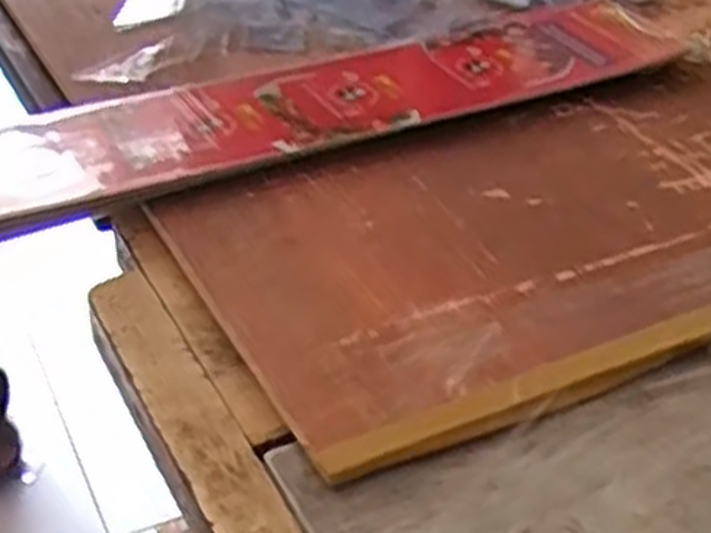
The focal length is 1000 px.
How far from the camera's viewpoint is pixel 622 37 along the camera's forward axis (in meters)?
0.807

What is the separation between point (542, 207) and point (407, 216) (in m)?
0.089

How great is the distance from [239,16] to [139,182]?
291mm

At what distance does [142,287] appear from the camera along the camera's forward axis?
55.7cm

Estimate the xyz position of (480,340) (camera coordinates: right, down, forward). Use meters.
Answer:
(0.064, 0.038, 0.519)

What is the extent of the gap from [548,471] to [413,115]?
29.3 cm

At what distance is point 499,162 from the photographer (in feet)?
2.182

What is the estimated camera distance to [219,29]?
2.723 feet

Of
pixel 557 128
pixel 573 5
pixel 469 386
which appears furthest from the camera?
pixel 573 5

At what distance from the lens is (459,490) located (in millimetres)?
452

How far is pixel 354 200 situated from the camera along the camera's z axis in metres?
0.616

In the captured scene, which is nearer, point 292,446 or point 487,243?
point 292,446

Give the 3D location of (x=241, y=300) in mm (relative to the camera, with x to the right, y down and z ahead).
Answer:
(-61, 18, 534)

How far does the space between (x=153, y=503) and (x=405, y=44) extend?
3.289 ft

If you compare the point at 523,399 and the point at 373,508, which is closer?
the point at 373,508

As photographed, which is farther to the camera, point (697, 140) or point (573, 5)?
point (573, 5)

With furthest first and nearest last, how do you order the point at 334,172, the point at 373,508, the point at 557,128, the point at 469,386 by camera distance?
the point at 557,128 > the point at 334,172 > the point at 469,386 > the point at 373,508

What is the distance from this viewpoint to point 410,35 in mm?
795

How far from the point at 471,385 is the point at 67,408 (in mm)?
1273

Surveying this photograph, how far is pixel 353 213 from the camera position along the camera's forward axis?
606mm

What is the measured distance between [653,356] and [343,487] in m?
0.189

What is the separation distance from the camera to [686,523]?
1.487 ft

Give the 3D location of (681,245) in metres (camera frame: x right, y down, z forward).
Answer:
(0.195, -0.013, 0.604)
